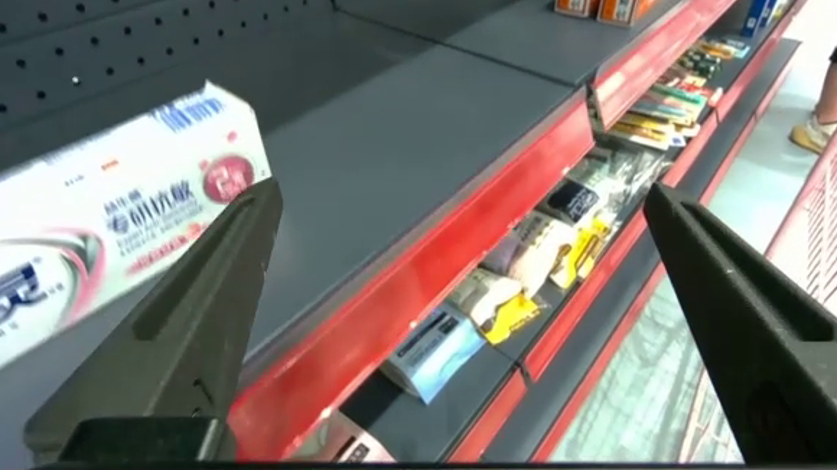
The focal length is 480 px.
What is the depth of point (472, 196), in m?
0.29
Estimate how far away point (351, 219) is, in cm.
27.0
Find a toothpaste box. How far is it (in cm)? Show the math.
Location: (87, 219)
Opposite edges: (56, 153), (135, 288)
Apparent span = √((135 - 56)² + (288 - 153)²) = 156 px
Physical span ≈ 7.2 cm
Distance from the camera = focal length × physical span / apparent span = 480 × 7.2 / 156 = 22.2 cm
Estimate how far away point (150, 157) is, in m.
0.22
